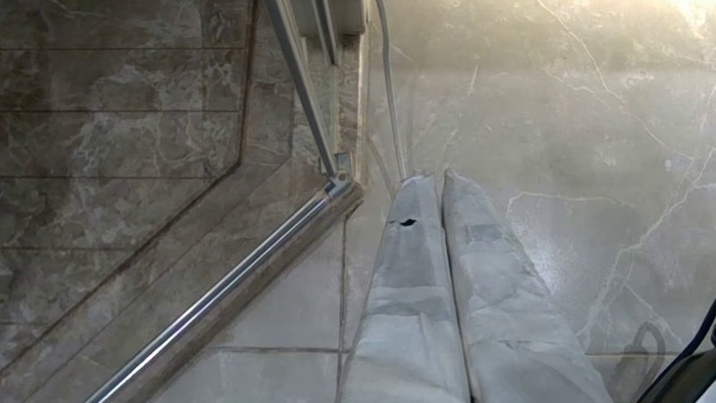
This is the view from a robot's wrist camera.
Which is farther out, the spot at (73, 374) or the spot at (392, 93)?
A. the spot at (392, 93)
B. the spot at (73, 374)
A
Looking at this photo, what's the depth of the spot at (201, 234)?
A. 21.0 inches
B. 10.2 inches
A
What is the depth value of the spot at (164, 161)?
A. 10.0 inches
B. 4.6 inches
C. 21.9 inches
C
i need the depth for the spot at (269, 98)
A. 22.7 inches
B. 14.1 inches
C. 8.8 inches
A
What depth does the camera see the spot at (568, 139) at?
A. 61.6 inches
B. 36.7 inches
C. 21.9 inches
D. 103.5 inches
C
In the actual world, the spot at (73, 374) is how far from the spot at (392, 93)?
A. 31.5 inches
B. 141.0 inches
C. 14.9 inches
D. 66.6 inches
C
